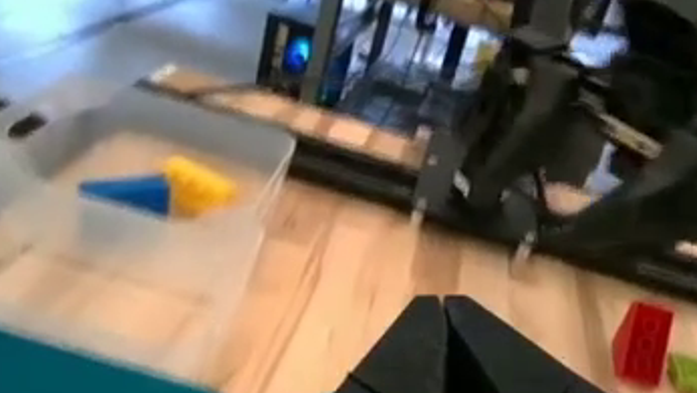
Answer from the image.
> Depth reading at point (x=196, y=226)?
42.8 cm
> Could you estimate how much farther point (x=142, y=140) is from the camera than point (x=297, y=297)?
11.5 cm
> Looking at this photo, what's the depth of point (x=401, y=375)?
7.4 cm
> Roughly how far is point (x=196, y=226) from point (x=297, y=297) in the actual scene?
10.5 cm
